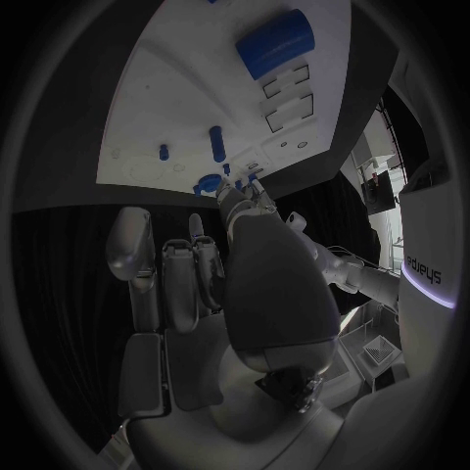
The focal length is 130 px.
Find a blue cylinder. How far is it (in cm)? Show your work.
Location: (215, 132)
Opposite edges: (214, 126), (220, 162)
Size in pixels = √((220 − 214)² + (162 − 126)²) = 36 px
True size ≈ 4.1 cm
Distance from the camera = focal length × true size ÷ size in pixels = 130 × 4.1 ÷ 36 = 14.8 cm
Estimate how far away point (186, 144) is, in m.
0.161
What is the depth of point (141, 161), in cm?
17.1
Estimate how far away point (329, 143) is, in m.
0.244
